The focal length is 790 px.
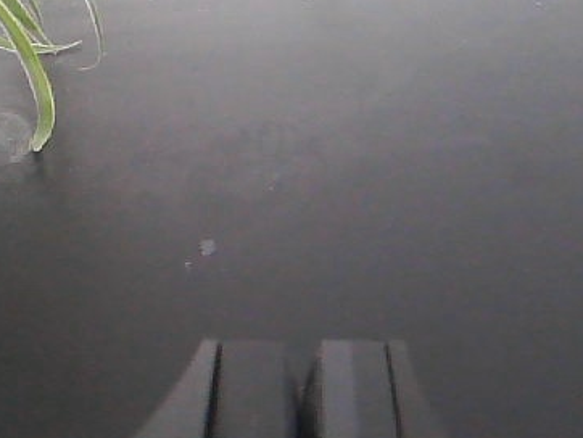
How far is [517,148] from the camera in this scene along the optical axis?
461 mm

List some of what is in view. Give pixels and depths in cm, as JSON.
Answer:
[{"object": "green plant", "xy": [28, 55], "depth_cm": 54.1}]

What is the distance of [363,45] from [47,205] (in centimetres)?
28.5

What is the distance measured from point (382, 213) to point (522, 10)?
1.064ft

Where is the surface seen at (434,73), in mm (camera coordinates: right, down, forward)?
(102, -105, 566)

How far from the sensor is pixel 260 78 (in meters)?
0.59

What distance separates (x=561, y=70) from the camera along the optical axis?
1.791 feet

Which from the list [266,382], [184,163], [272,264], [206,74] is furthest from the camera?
[206,74]

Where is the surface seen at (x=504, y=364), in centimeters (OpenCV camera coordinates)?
(8.5, 5.8, 31.6)

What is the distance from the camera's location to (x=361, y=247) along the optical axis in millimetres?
395

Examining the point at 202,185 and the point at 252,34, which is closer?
the point at 202,185

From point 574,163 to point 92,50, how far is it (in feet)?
1.37

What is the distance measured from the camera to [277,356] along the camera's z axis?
0.11m

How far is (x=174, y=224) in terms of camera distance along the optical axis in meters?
0.43

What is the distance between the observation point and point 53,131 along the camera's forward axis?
54.9 cm

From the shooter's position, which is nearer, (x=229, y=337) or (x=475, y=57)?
(x=229, y=337)

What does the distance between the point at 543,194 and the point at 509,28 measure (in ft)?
0.82

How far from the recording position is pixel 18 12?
569mm
